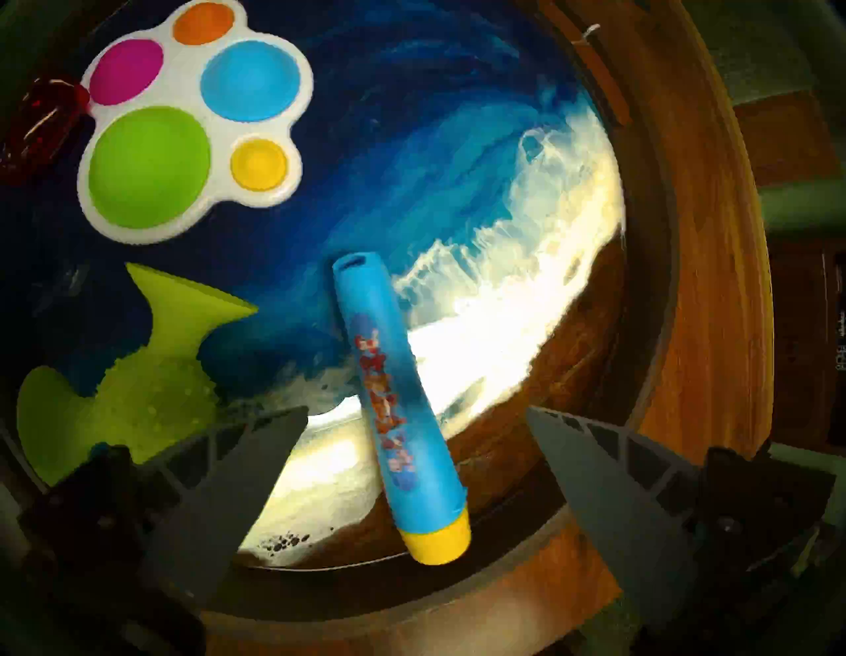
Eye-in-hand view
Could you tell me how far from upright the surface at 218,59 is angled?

About 81°.

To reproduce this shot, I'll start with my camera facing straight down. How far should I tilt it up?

About 20°.

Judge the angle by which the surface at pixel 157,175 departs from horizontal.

About 15°.

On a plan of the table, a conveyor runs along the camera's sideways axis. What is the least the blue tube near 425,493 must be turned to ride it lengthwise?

About 78°.

